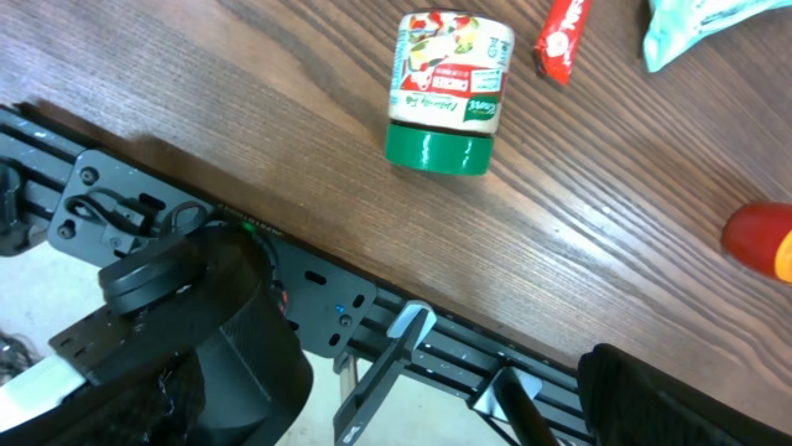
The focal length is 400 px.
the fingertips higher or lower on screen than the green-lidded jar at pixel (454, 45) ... Lower
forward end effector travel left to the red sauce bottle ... 21 cm
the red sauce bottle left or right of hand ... Right
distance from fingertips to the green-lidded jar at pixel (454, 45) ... 17 cm
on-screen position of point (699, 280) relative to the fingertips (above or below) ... Above
